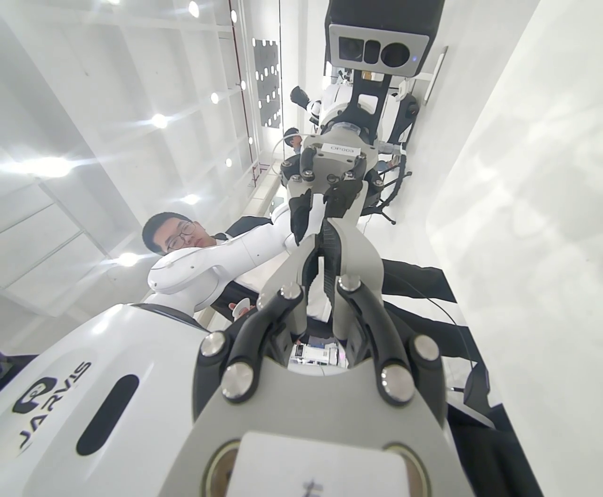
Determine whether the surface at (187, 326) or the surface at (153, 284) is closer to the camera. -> The surface at (187, 326), I think.
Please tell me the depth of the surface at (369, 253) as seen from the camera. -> It's about 103 mm away.
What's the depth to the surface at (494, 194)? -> It's about 325 mm away.
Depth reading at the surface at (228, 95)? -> The depth is 5217 mm.
